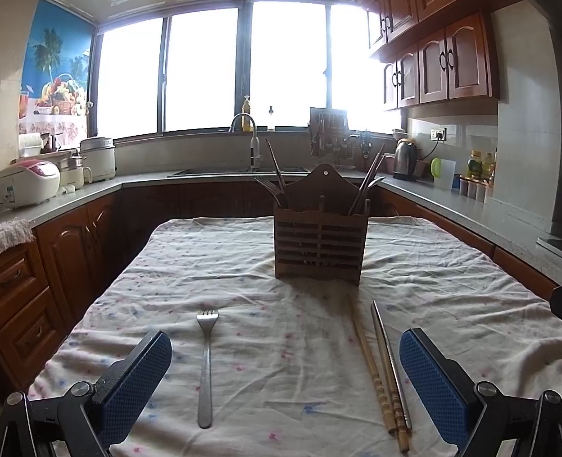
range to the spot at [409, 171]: 1475 millimetres.
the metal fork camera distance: 262 millimetres.
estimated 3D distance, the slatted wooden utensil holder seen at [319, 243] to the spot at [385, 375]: 231 millimetres.
